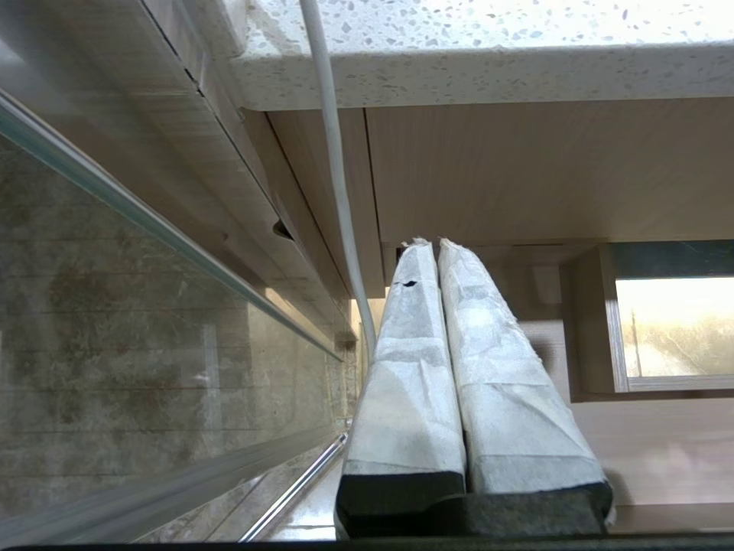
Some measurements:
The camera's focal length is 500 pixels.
camera to the spot at pixel x=375, y=99 distance pls
(Unit: cm)
Answer: ~23.4 centimetres
Depth reading at the spot at pixel x=624, y=236 in cm?
Answer: ~53.9 centimetres
I'm trying to figure out if the spot at pixel x=186, y=86 or the spot at pixel x=641, y=279 is closer to the camera. Which?
Answer: The spot at pixel x=186, y=86
The spot at pixel x=186, y=86 and the spot at pixel x=436, y=45: distance in cm?
Answer: ~10.5 centimetres
closer to camera: the spot at pixel x=436, y=45 or the spot at pixel x=479, y=210?
Answer: The spot at pixel x=436, y=45
Estimate how far from the lens the spot at pixel x=572, y=308 is. (Unit: cm)
Answer: ~70.3 centimetres
How far is the spot at pixel x=375, y=99 to the spot at pixel x=479, y=210 in cm?
Answer: ~22.9 centimetres
I need the actual distance from the spot at pixel x=572, y=308 to the spot at pixel x=641, y=279, not the on-screen one. (Unit: cm)
Answer: ~14.8 centimetres
